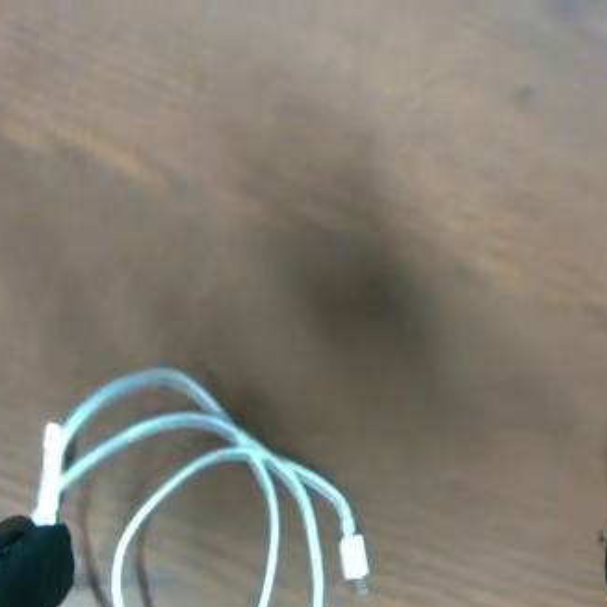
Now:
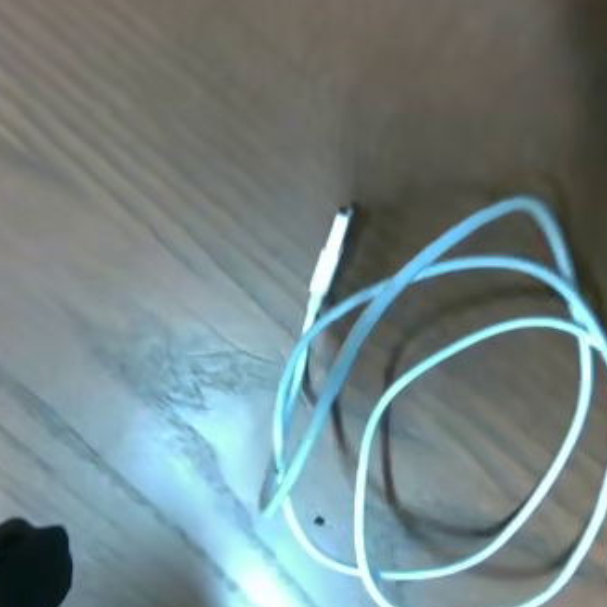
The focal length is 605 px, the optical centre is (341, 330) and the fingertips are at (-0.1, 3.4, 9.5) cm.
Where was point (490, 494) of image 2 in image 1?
[234, 601]
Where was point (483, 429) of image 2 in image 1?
[212, 552]
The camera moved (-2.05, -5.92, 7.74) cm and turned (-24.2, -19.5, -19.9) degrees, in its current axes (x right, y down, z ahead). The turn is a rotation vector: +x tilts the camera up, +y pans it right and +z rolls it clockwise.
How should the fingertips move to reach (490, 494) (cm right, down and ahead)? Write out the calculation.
Match in image 1: (234, 601)
Lens distortion: small
Corrected for the turn = (234, 601) rotated by (24.2, 19.5, 19.9) degrees = (405, 317)
Disparity in y = 317 - 494 = -177 px
Pixels from centre = 317 - 330 = -13 px
Depth = (focal length * move down - pixels from centre * move ahead) / disparity = (605 * (-5.92) - (-13) * 7.74) / (-177) = (-3581.6 - (-100.62)) / (-177) = -3480.98 / (-177) = 19.7 cm
Right of the camera = (x - centre x) * depth / focal length = (490 - 341) * 19.7 / 605 = 4.9 cm
Down from the camera = (y - centre y) * depth / focal length = (494 - 330) * 19.7 / 605 = 5.3 cm
From the fingertips = (right, down, depth) - fingertips = (4.9, 5.3, 19.7) - (-0.1, 3.4, 9.5) = (5.0, 1.9, 10.2) cm
Between the fingers? no
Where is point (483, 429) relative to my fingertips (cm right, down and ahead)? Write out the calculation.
Match in image 1: (212, 552)
Lens distortion: small
Corrected for the turn = (212, 552) rotated by (24.2, 19.5, 19.9) degrees = (401, 270)
Disparity in y = 270 - 429 = -159 px
Pixels from centre = 270 - 330 = -60 px
Depth = (focal length * move down - pixels from centre * move ahead) / disparity = (605 * (-5.92) - (-60) * 7.74) / (-159) = (-3581.6 - (-464.4)) / (-159) = -3117.2 / (-159) = 19.6 cm
Right of the camera = (x - centre x) * depth / focal length = (483 - 341) * 19.6 / 605 = 4.6 cm
Down from the camera = (y - centre y) * depth / focal length = (429 - 330) * 19.6 / 605 = 3.2 cm
From the fingertips = (right, down, depth) - fingertips = (4.6, 3.2, 19.6) - (-0.1, 3.4, 9.5) = (4.7, -0.2, 10.1) cm
Between the fingers? no
